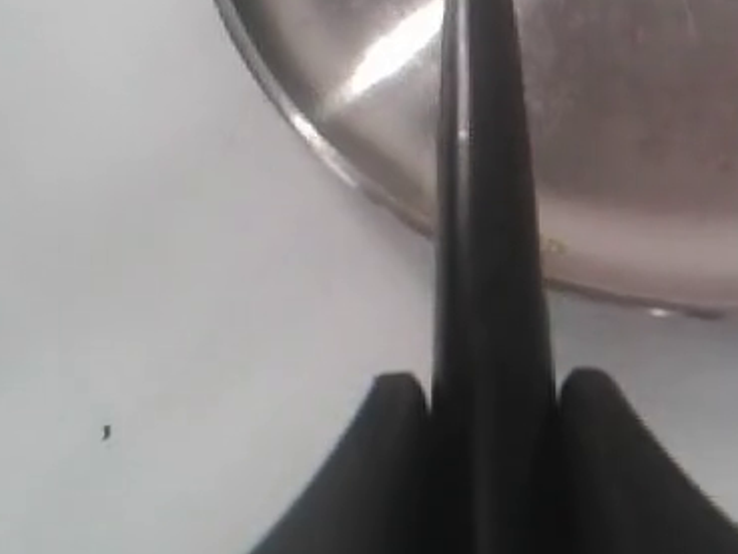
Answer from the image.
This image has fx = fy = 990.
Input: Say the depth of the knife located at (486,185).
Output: The camera is 122 mm from the knife located at (486,185).
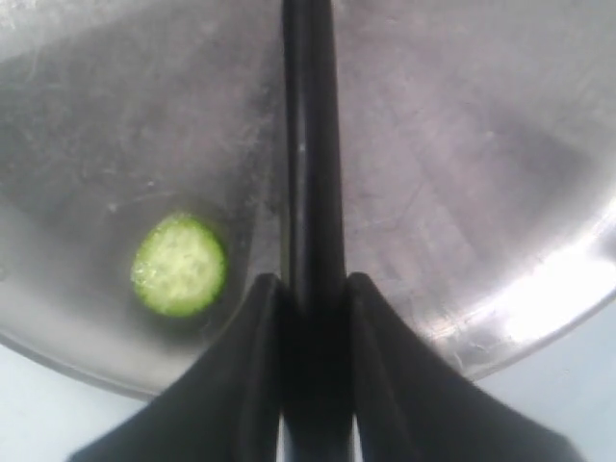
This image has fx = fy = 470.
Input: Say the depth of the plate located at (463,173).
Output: The camera is 134 mm from the plate located at (463,173).
